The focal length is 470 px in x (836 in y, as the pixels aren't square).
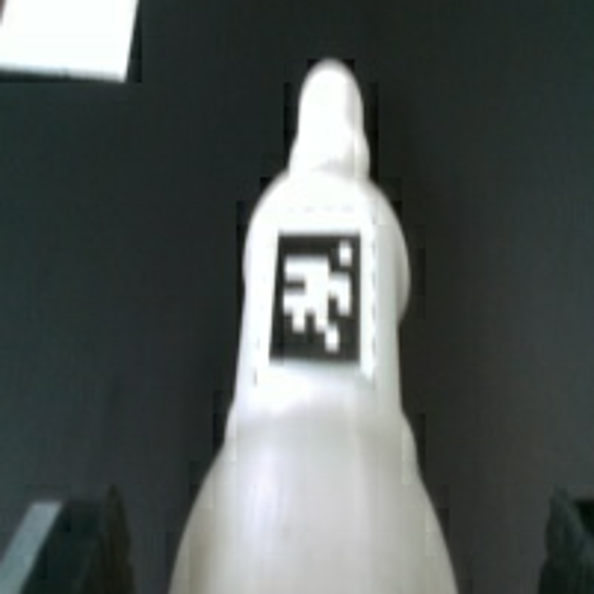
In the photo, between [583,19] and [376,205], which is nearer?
[376,205]

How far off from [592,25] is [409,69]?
0.241 ft

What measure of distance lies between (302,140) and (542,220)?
0.283ft

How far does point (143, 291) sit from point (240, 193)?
3.6 cm

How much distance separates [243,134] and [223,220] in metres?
0.021

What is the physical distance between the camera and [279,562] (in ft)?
0.236

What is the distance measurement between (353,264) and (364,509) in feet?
0.110

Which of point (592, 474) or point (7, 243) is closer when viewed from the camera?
point (592, 474)

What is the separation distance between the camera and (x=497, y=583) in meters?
0.126

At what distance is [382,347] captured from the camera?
0.095 meters

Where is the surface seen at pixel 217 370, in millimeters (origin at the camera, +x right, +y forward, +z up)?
(-24, 143, -13)

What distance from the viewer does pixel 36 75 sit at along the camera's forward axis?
0.569ft

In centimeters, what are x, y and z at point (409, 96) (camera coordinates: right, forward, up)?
(4.1, 16.9, 4.1)

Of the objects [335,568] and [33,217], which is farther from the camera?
[33,217]

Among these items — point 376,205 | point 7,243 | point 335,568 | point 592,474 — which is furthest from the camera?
point 7,243

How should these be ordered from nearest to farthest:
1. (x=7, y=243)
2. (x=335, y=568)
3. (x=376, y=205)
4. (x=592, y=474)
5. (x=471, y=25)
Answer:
(x=335, y=568), (x=376, y=205), (x=592, y=474), (x=7, y=243), (x=471, y=25)

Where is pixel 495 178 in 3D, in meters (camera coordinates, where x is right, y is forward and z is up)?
(0.068, 0.159, 0.023)

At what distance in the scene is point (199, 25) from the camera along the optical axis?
179 mm

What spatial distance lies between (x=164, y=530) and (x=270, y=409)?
58mm

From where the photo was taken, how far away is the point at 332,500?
77 mm

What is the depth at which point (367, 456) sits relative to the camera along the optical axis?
0.268ft

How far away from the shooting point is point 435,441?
0.446 ft

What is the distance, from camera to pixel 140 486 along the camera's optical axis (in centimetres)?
13.5
